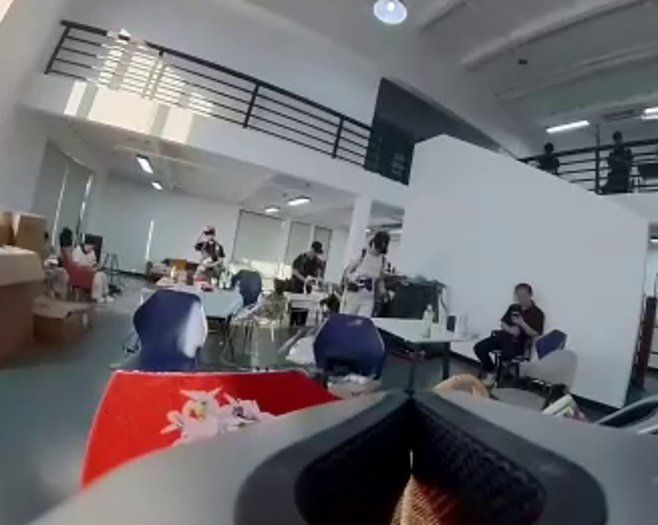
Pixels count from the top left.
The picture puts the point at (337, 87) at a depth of 15.9 ft.
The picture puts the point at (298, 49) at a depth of 14.6 ft.
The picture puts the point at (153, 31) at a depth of 11.6 ft.
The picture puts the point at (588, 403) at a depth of 7.5 ft.
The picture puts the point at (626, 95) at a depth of 13.8 ft.
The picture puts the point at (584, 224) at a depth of 8.3 ft.
